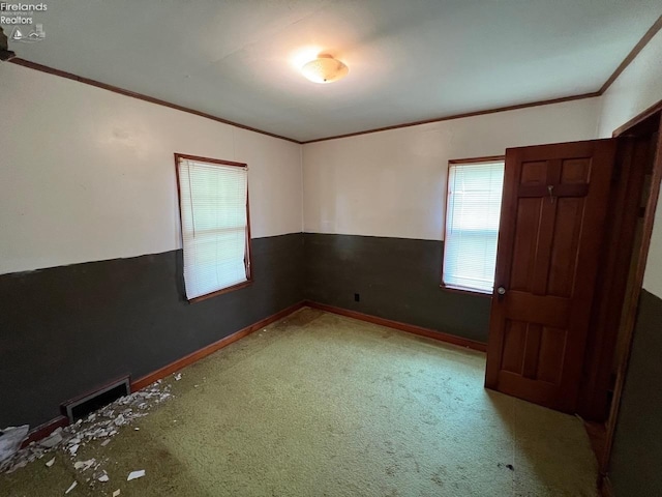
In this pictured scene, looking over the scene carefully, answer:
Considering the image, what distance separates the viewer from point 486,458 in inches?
69.1

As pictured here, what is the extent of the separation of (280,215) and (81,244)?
2159mm

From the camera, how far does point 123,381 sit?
2.33 metres

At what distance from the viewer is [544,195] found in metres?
2.06

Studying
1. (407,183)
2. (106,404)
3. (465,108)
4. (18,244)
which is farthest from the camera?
(407,183)

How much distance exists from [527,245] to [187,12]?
8.55 ft

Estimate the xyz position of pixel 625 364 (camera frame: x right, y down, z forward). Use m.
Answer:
(1.52, 0.60, 1.43)

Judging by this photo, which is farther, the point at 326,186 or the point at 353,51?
the point at 326,186

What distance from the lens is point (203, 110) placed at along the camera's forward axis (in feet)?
8.79

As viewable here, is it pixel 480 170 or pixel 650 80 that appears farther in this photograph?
pixel 480 170

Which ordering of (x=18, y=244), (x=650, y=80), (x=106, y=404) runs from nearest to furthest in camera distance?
(x=650, y=80) < (x=18, y=244) < (x=106, y=404)

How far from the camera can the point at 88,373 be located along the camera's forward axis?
2143 mm

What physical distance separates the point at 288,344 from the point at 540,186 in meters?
2.85

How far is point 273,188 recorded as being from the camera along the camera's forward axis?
3.68 metres

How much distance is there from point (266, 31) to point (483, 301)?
118 inches

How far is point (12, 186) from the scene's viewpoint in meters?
1.75

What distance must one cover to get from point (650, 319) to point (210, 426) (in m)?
2.65

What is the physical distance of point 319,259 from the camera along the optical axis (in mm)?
4184

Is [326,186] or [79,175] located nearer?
[79,175]

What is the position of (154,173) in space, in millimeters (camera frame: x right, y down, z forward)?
(-1554, -661, 2443)

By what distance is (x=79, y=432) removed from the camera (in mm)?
1972

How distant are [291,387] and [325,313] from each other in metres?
1.74

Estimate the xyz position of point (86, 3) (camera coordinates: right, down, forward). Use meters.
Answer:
(-1.10, -1.10, 1.24)
